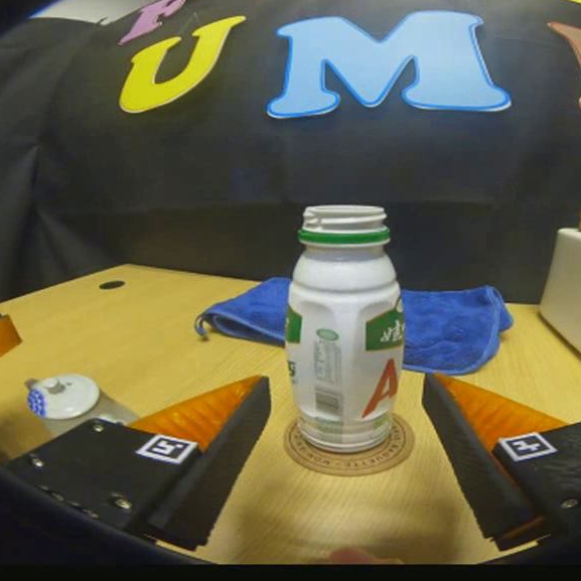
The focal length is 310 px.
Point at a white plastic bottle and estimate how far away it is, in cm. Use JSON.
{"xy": [345, 315], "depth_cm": 12.7}
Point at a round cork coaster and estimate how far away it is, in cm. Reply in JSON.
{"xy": [340, 464], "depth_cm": 16.1}
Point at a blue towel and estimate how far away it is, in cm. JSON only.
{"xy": [457, 320], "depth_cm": 33.0}
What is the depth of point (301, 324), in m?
0.138
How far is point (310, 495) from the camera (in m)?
0.141
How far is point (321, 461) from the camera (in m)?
0.165
